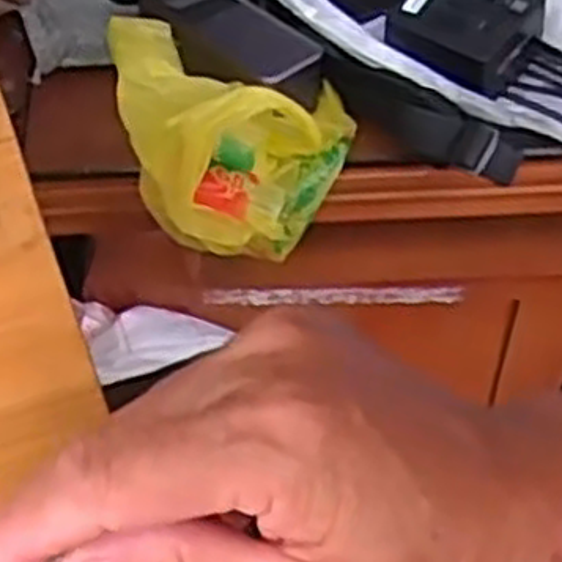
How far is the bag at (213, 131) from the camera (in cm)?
66.0
